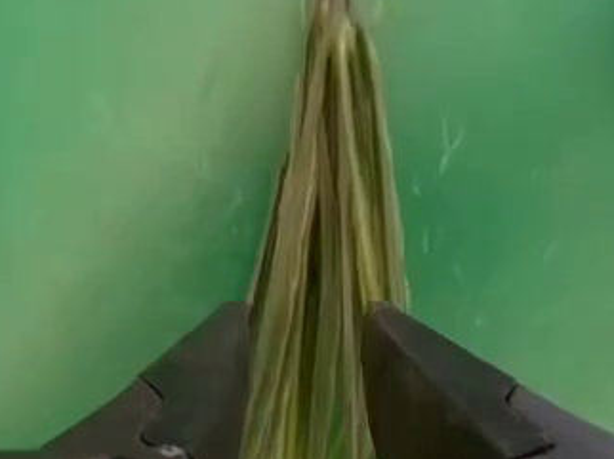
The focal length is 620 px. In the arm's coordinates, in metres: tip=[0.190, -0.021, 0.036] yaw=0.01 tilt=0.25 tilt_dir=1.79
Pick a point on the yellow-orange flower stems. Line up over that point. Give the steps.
Yellow-orange flower stems: at (323, 256)
Spot straight below the gripper: (281, 291)
Gap right in the picture ≈ 0.009 m
Gap up in the picture ≈ 0.008 m
Picture right, in the arm's axes = (cos(yaw), sin(yaw)) = (cos(0.01), sin(0.01)) = (1.000, 0.010)
Picture up, in the arm's axes = (-sin(yaw), cos(yaw)) = (-0.010, 1.000)
Move = gap right × picture right + gap up × picture up = 0.009 × (1.000, 0.010) + 0.008 × (-0.010, 1.000) = (0.009, 0.008) m
Goal = tip + move = (0.190, -0.021) + (0.009, 0.008) = (0.199, -0.013) m
Length of the move = √(0.009² + 0.008²) = 0.012 m
Lined up already (within 0.02 m)? 0.012 < 0.02, so yes
